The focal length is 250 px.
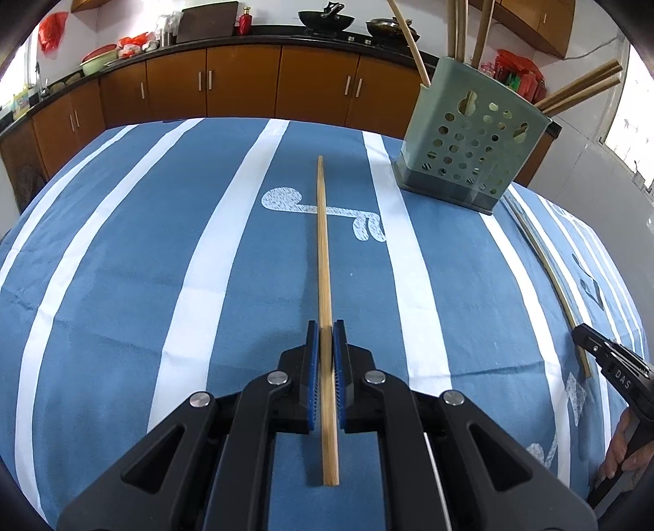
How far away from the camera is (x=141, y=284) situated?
126mm

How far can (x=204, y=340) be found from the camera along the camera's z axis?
0.379 ft

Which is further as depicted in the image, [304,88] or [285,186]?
[304,88]

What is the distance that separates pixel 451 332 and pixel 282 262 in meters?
0.117

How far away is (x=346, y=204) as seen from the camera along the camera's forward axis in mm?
205

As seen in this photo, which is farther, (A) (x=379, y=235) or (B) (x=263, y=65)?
(B) (x=263, y=65)

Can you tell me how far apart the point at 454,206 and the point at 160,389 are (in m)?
0.293

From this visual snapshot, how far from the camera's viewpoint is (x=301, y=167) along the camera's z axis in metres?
0.233

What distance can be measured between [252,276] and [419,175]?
0.609 feet

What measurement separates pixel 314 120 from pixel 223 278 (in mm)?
1294

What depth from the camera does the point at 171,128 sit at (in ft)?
0.875

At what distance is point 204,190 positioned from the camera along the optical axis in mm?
190

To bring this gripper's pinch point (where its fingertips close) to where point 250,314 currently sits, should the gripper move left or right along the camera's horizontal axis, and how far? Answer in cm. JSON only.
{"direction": "left", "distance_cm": 4.1}

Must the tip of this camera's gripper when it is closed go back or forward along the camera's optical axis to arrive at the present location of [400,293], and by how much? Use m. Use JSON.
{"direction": "forward", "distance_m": 0.026}

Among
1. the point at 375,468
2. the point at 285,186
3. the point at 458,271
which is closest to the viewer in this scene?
the point at 375,468

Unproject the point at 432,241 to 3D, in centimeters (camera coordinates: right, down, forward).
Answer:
(8.8, -1.9, 19.5)

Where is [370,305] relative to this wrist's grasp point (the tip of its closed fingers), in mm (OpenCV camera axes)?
(26, -11, 16)

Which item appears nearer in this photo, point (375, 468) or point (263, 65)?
point (375, 468)

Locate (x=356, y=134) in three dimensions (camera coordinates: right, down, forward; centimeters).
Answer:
(4.1, -17.9, 31.1)

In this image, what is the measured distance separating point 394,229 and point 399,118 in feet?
4.239

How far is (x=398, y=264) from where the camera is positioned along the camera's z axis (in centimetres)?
17.2

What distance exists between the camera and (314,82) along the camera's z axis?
1.006 metres

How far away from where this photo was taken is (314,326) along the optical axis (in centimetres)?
11.6

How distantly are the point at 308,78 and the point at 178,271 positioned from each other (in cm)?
125.0

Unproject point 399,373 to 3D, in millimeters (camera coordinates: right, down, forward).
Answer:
(39, 58, 121)

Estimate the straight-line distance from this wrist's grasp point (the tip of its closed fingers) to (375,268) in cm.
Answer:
5.8

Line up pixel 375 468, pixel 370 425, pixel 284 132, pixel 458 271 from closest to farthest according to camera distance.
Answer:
1. pixel 370 425
2. pixel 375 468
3. pixel 458 271
4. pixel 284 132
